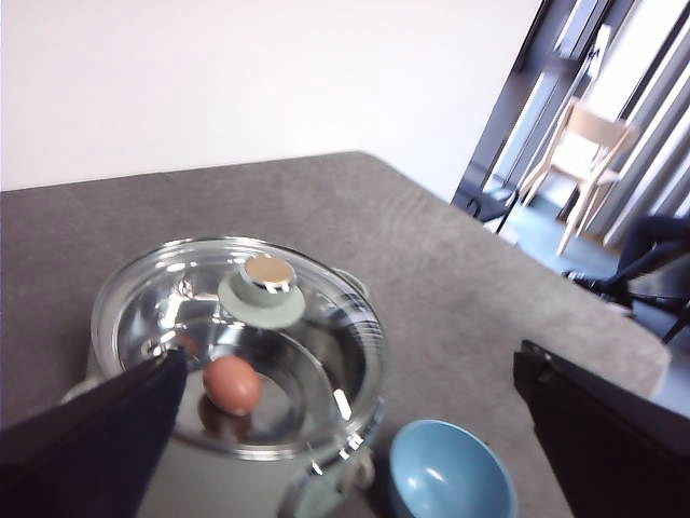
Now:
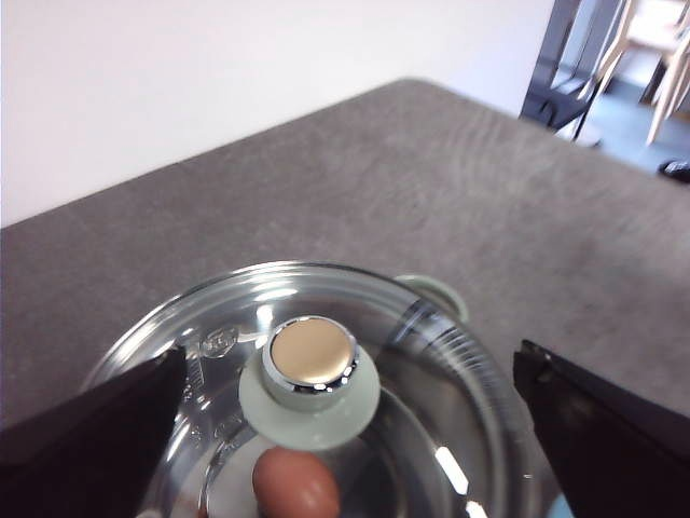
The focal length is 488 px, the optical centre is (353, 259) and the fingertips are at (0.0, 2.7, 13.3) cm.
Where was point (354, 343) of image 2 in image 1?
[294, 275]
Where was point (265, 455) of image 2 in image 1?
[215, 359]
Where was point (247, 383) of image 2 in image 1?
[223, 289]
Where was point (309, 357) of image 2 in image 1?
[267, 273]
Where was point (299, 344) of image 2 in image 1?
[263, 266]
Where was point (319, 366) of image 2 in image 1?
[271, 279]
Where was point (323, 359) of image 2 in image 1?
[274, 277]
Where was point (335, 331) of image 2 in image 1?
[285, 267]
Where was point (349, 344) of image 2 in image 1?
[291, 275]
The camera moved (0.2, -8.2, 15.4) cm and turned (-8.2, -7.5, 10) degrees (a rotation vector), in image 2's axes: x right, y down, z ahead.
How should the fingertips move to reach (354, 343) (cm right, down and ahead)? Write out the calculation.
Same point in image 1: (294, 275)
Lens distortion: small
Corrected for the turn = (294, 275) rotated by (8.2, 7.5, -10) degrees = (355, 210)
Parallax in y = 210 - 343 = -133 px
Pixels from centre = 210 - 259 = -49 px
Depth = (focal length * move down - pixels from centre * move ahead) / parallax = (488 * (-8.2) - (-49) * 15.4) / (-133) = (-4001.6 - (-754.6)) / (-133) = -3247 / (-133) = 24.4 cm
Right of the camera = (x - centre x) * depth / focal length = (354 - 353) * 24.4 / 488 = 0.0 cm
Down from the camera = (y - centre y) * depth / focal length = (343 - 259) * 24.4 / 488 = 4.2 cm
From the fingertips = (right, down, depth) - fingertips = (0.0, 4.2, 24.4) - (0.0, 2.7, 13.3) = (0.0, 1.5, 11.1) cm
Between the fingers? no
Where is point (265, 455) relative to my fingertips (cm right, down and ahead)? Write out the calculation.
Same point in image 1: (215, 359)
Lens distortion: small
Corrected for the turn = (215, 359) rotated by (8.2, 7.5, -10) degrees = (296, 302)
Parallax in y = 302 - 455 = -153 px
Pixels from centre = 302 - 259 = 43 px
Depth = (focal length * move down - pixels from centre * move ahead) / parallax = (488 * (-8.2) - 43 * 15.4) / (-153) = (-4001.6 - 662.2) / (-153) = -4663.8 / (-153) = 30.5 cm
Right of the camera = (x - centre x) * depth / focal length = (265 - 353) * 30.5 / 488 = -5.5 cm
Down from the camera = (y - centre y) * depth / focal length = (455 - 259) * 30.5 / 488 = 12.2 cm
From the fingertips = (right, down, depth) - fingertips = (-5.5, 12.2, 30.5) - (0.0, 2.7, 13.3) = (-5.5, 9.5, 17.2) cm
Between the fingers? no
